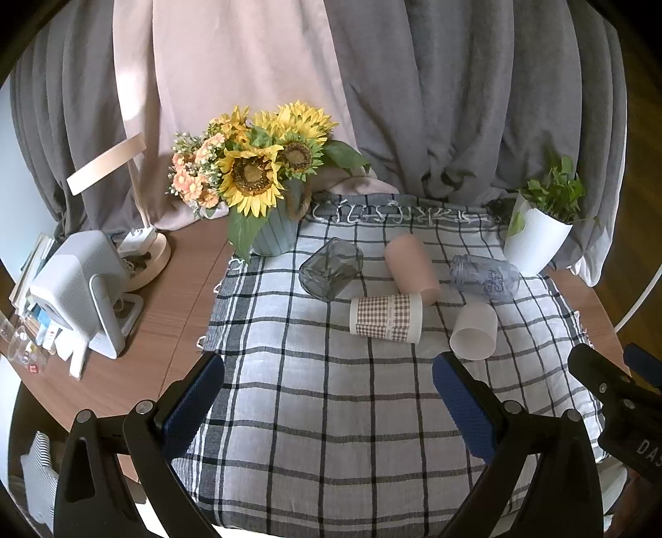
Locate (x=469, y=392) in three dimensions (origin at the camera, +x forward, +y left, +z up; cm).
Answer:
(7.3, -5.0, -3.9)

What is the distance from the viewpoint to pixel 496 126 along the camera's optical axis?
33.6 centimetres

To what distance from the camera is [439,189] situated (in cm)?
53.0

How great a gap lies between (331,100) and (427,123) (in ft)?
0.631

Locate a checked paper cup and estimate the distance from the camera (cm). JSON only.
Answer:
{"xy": [385, 318], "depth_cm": 31.1}

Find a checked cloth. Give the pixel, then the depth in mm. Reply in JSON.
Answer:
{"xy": [331, 414], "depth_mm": 277}

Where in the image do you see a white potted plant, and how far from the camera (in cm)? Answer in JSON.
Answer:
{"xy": [538, 244], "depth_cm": 36.7}

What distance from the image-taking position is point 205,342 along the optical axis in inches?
13.66

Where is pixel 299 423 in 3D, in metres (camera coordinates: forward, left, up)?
(0.268, 0.034, -0.169)

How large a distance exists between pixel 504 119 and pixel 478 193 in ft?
0.646

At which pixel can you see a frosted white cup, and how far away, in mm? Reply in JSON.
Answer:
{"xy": [473, 330], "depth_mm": 285}

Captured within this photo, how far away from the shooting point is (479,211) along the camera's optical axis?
1.738 ft

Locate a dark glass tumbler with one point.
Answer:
[331, 269]

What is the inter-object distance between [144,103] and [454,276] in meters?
0.747

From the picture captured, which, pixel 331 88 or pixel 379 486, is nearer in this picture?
pixel 379 486

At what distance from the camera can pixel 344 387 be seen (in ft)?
0.989

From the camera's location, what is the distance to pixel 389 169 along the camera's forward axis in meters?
0.566

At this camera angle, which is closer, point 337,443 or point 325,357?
point 337,443

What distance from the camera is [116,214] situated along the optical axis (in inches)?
22.26

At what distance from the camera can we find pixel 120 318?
1.176 feet

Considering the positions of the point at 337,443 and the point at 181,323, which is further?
the point at 181,323

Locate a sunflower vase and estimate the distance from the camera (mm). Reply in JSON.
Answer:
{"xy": [269, 231], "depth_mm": 425}

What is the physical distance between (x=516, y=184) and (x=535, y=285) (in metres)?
0.275
